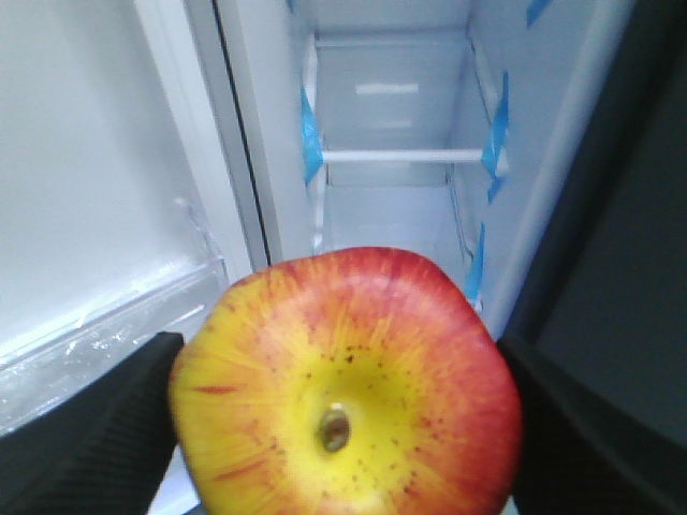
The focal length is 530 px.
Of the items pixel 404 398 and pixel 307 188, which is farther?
pixel 307 188

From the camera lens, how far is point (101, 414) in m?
0.081

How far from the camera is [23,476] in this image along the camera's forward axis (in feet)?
0.210

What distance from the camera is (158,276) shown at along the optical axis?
55.2 centimetres

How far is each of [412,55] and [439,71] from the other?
64 mm

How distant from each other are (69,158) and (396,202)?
808 millimetres

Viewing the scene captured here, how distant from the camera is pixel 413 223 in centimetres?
120.3

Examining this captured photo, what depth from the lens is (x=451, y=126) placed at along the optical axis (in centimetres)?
111.5

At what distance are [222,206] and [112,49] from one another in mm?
172

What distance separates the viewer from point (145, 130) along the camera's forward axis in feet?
1.443

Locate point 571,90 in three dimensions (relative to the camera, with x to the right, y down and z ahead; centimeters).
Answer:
(24.4, -15.9, 56.0)

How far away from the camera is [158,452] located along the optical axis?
0.103 meters

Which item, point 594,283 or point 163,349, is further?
point 594,283

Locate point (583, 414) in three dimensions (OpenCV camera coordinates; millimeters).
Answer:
(39, 28, 85)

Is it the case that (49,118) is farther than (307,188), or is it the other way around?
(307,188)

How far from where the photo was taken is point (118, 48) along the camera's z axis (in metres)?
0.389

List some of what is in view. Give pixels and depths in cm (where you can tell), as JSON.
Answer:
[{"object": "apple", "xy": [344, 386], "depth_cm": 9.5}, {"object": "white-edged shelf", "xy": [398, 157]}, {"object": "open fridge", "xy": [396, 97], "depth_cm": 107.6}]

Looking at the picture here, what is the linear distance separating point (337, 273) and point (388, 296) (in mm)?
11
